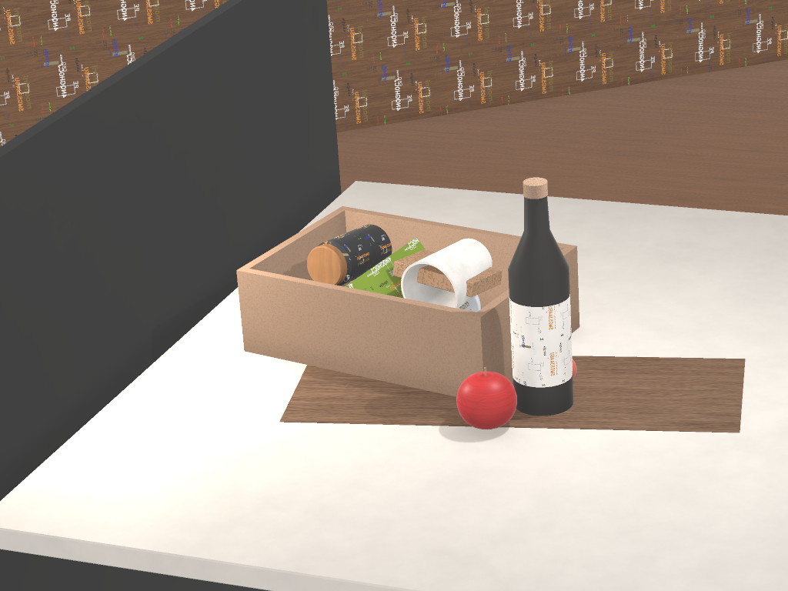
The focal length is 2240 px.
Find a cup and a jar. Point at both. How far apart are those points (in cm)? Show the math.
Cup: pixel (455, 268), depth ~ 294.1 cm
Jar: pixel (348, 255), depth ~ 304.8 cm
Offset across the image ~ 14.3 cm
Depth offset = 304.8 - 294.1 = 10.7 cm
Total distance = sqrt(offset across the image**2 + depth offset**2) = sqrt(14.3**2 + 10.7**2) = 17.9 cm
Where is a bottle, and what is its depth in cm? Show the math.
Pixel: (540, 312)
Opposite edges: (535, 177), (543, 415)
Apparent size = sqrt((543 - 535)**2 + (415 - 177)**2) = 238 px
True size ~ 30.7 cm
Depth = focal length * true size / apparent size = 2240 * 30.7 / 238 = 288.9 cm
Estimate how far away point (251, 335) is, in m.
3.050
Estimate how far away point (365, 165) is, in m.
5.830
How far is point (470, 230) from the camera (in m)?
3.103
